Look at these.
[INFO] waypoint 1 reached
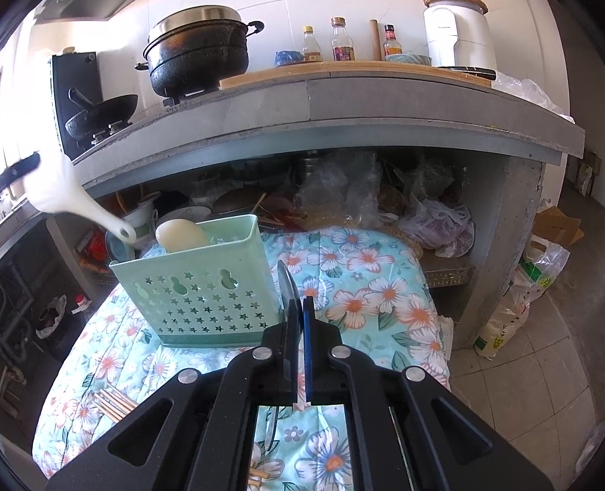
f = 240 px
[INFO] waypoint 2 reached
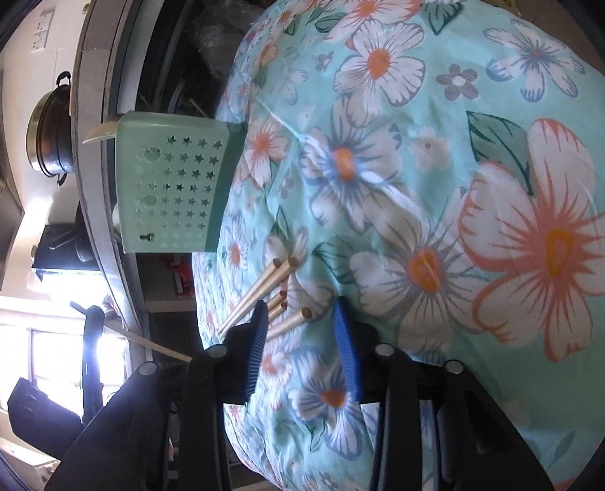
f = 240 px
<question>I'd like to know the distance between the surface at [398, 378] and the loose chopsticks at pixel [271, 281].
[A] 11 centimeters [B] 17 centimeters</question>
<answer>[A] 11 centimeters</answer>
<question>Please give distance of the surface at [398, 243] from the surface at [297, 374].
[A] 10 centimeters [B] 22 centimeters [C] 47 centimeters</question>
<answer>[A] 10 centimeters</answer>
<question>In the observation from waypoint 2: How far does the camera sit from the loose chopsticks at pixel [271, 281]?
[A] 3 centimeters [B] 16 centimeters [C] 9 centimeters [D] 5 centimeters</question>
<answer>[B] 16 centimeters</answer>
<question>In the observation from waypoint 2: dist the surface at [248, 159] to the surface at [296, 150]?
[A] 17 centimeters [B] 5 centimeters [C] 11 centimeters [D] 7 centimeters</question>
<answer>[D] 7 centimeters</answer>
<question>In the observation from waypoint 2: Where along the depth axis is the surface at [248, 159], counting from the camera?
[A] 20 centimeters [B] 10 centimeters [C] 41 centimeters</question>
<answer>[A] 20 centimeters</answer>
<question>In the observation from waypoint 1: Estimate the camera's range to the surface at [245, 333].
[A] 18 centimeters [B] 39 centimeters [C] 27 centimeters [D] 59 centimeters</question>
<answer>[C] 27 centimeters</answer>
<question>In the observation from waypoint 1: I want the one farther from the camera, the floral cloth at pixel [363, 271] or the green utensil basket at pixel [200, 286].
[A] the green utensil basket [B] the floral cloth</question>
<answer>[B] the floral cloth</answer>
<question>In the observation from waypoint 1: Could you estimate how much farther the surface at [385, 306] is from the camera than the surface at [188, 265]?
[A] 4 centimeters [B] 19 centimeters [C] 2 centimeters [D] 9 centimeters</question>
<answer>[D] 9 centimeters</answer>
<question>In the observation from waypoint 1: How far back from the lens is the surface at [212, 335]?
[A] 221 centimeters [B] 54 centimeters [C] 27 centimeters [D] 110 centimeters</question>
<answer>[C] 27 centimeters</answer>
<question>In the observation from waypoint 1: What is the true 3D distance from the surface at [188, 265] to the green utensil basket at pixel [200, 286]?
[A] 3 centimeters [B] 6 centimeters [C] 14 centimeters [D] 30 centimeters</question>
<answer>[A] 3 centimeters</answer>
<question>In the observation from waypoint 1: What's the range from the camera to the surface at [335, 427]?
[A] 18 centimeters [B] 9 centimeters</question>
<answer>[A] 18 centimeters</answer>
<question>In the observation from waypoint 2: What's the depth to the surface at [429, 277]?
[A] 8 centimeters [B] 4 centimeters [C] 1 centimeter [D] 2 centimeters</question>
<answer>[A] 8 centimeters</answer>
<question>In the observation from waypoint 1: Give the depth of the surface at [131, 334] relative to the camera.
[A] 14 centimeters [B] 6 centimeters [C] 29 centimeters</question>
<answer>[C] 29 centimeters</answer>
